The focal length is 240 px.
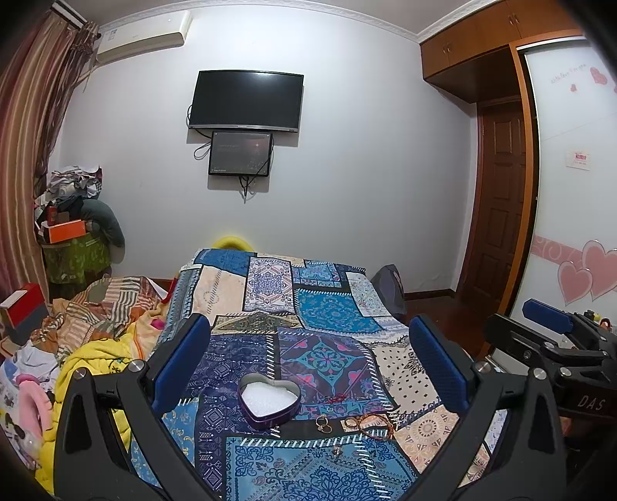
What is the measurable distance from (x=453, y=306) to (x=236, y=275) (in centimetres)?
202.6

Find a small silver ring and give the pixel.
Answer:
[336,450]

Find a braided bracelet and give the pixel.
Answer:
(372, 426)

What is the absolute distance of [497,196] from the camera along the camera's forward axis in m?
1.54

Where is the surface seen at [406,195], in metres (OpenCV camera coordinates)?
(0.782, -0.428, 1.761)

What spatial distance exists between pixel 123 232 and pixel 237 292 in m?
1.31

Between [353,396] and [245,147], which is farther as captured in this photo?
[245,147]

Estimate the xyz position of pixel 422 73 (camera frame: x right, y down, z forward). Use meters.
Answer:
(1.002, -1.560, 1.495)

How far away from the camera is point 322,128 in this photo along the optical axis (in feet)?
4.90

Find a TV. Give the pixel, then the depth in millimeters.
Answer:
[247,100], 1277 millimeters

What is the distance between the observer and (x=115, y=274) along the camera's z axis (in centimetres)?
141.4

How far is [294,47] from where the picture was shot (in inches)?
50.05

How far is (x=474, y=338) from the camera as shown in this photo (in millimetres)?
1426

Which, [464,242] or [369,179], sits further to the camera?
[464,242]

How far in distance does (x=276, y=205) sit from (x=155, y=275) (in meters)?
1.06

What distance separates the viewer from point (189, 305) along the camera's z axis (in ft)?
2.03

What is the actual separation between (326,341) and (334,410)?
180mm

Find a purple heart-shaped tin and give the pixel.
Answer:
(269, 401)

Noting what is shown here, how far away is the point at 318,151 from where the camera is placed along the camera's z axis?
1533mm

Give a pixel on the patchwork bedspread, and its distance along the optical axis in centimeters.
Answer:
(328, 308), 78.8 centimeters

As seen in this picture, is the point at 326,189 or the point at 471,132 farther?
the point at 471,132

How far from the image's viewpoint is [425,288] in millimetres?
2079
